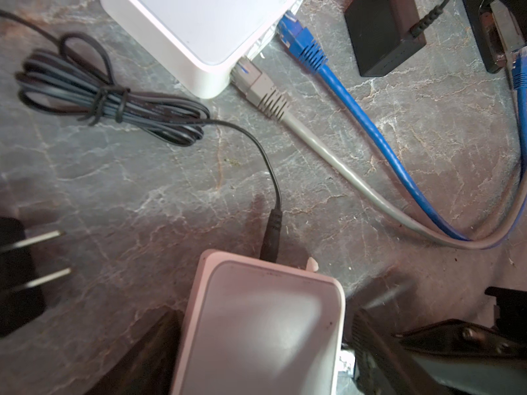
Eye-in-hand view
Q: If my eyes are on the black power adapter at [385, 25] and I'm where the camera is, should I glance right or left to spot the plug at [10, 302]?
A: left
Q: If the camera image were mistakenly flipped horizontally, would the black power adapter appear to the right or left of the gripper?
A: left
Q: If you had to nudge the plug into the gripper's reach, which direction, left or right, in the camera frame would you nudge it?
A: right
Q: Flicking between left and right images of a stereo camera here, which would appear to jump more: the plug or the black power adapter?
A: the plug
